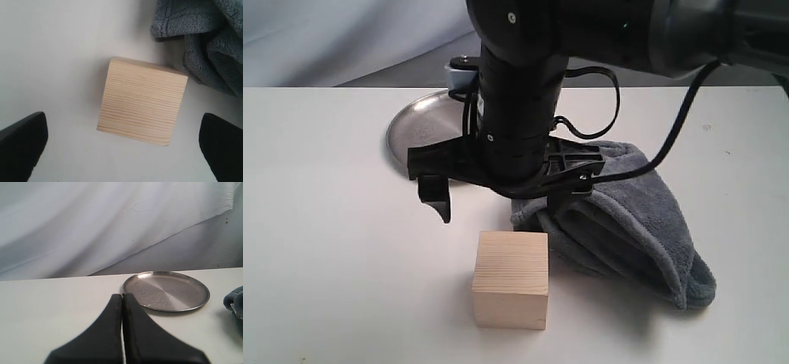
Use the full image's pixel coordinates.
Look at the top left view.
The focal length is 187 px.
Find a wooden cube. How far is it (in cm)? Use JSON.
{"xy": [142, 100], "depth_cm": 18.9}
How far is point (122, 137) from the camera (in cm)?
28.8
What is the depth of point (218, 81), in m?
0.206
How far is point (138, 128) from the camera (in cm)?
19.5
